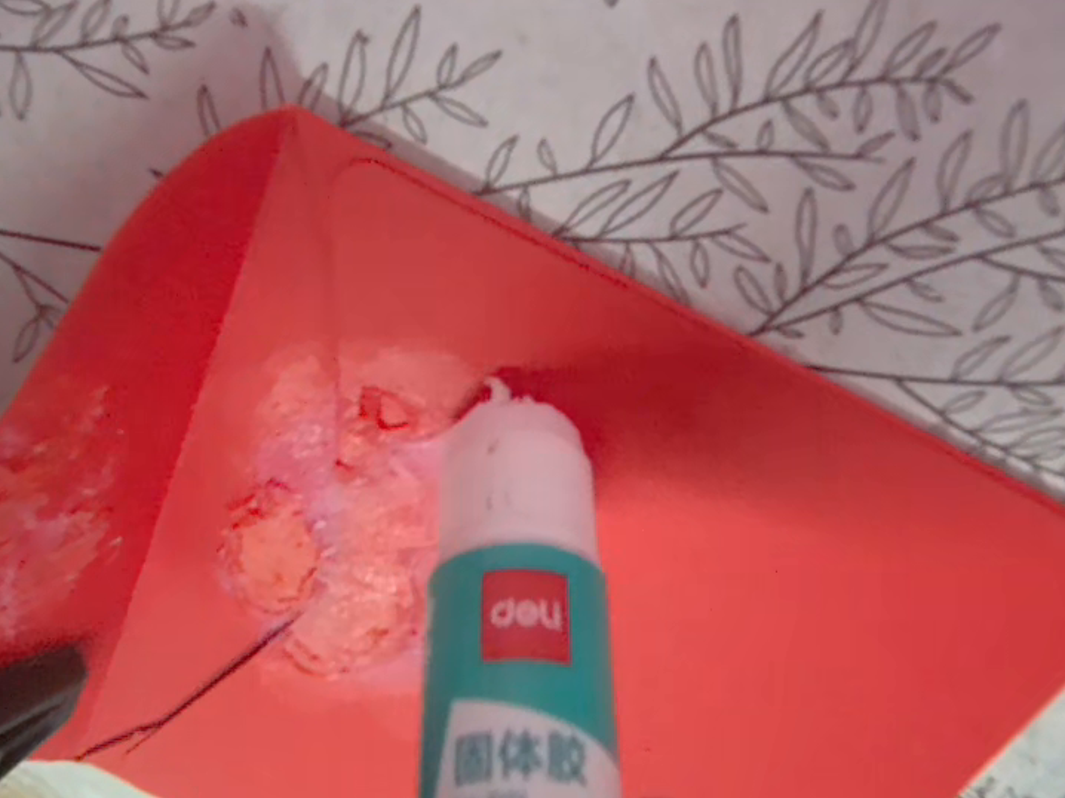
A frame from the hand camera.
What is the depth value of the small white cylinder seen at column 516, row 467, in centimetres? Close to 10.8cm.
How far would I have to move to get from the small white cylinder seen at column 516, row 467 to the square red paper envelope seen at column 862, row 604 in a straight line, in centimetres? It's about 5.2cm.
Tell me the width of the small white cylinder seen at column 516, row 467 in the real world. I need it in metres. 0.017m, roughly.
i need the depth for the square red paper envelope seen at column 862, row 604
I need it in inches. 5.0in from the camera.
